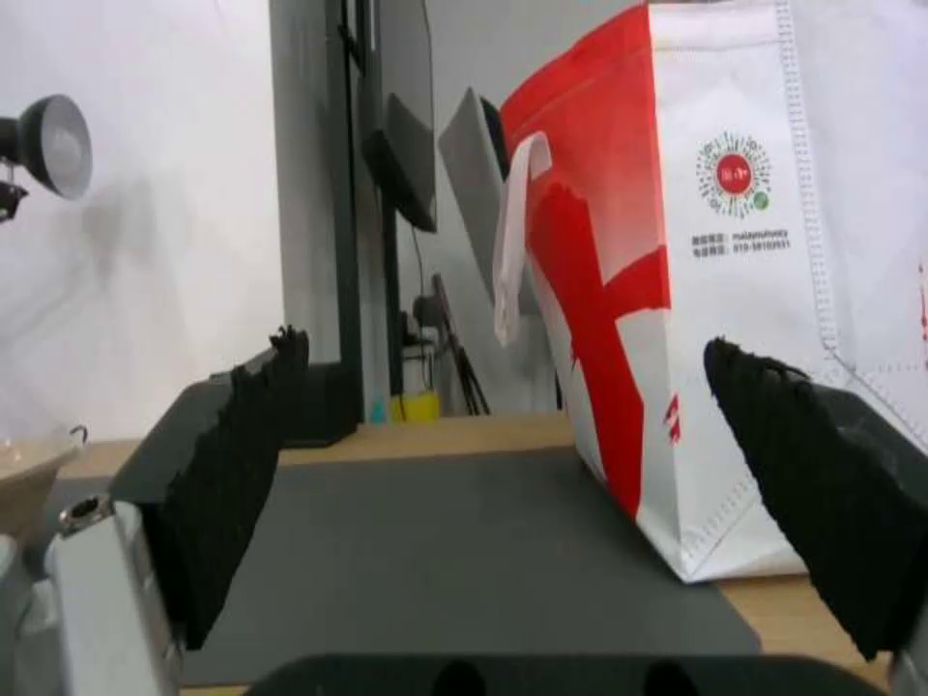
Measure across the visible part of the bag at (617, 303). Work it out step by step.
Physical size ≈ 23.3 cm
Opposite edges: (495, 323), (829, 271)
Size in pixels = sqrt((829 - 495)^2 + (323 - 271)^2) = 338 px
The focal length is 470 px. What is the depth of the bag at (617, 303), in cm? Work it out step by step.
Depth = focal length * physical size / size in pixels = 470 * 23.3 / 338 = 32.4 cm
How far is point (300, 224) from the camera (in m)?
0.966
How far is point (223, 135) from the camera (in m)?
0.886
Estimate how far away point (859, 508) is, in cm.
7.7
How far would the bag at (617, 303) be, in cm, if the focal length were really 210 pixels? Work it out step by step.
Depth = focal length * physical size / size in pixels = 210 * 23.3 / 338 = 14.5 cm
